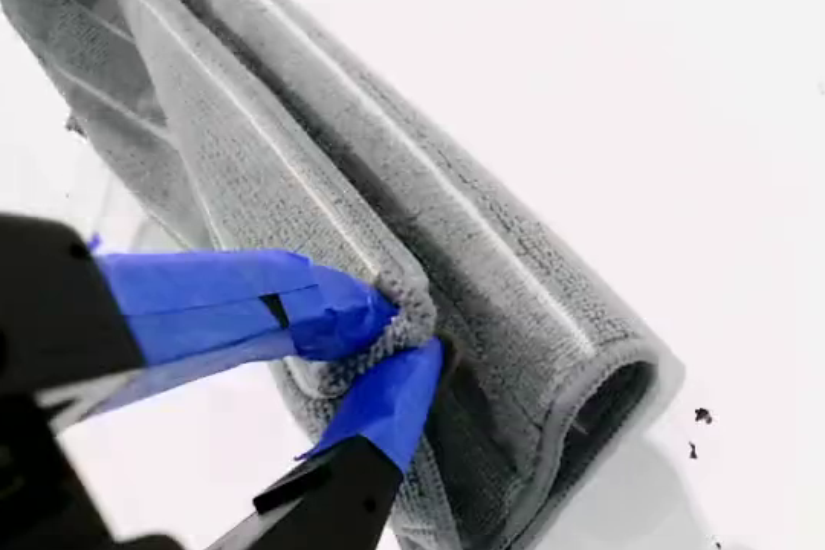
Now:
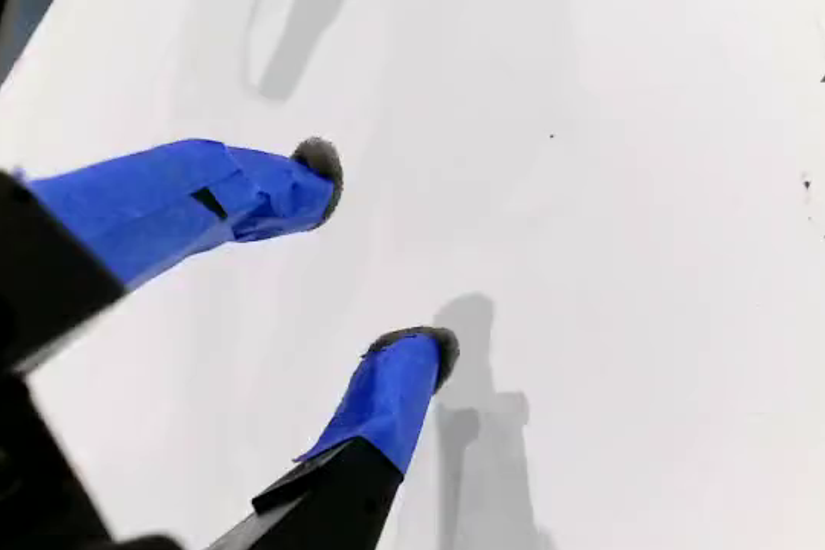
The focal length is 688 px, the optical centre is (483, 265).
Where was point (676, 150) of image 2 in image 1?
[604, 511]
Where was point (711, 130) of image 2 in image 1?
[625, 494]
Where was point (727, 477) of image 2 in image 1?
out of view
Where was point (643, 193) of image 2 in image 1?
[593, 549]
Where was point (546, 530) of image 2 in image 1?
out of view
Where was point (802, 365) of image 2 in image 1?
out of view
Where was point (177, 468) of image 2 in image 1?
out of view
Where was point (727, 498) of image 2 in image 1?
out of view
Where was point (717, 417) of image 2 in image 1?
out of view
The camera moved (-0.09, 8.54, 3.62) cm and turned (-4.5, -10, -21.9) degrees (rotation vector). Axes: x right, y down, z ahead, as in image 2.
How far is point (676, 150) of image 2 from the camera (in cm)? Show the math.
Same point in image 1: (604, 511)
Lens distortion: small
With the camera's turn undone = (604, 511) rotated by (4.5, 10, 21.9) degrees = (632, 510)
Disparity in y = 510 - 150 = 360 px
Pixels from centre = 510 - 265 = 245 px
Depth = (focal length * move down - pixels from centre * move ahead) / disparity = (688 * 8.54 - 245 * 3.62) / 360 = (5875.52 - 886.9) / 360 = 4988.62 / 360 = 13.9 cm
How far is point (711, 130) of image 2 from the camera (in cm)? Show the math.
Same point in image 1: (625, 494)
Lens distortion: small
With the camera's turn undone = (625, 494) rotated by (4.5, 10, 21.9) degrees = (658, 504)
Disparity in y = 504 - 130 = 374 px
Pixels from centre = 504 - 265 = 239 px
Depth = (focal length * move down - pixels from centre * move ahead) / disparity = (688 * 8.54 - 239 * 3.62) / 374 = (5875.52 - 865.18) / 374 = 5010.34 / 374 = 13.4 cm
